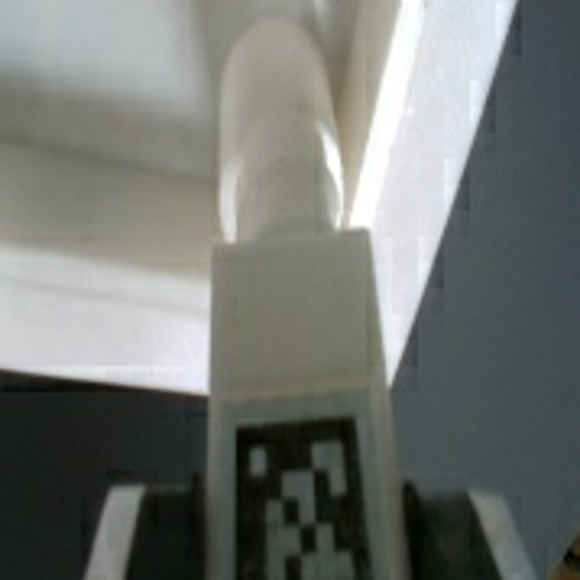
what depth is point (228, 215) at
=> Approximately 13 centimeters.
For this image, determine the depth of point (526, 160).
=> Its depth is about 18 centimeters.
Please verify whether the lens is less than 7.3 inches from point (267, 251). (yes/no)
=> Yes
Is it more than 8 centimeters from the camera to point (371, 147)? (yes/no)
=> Yes
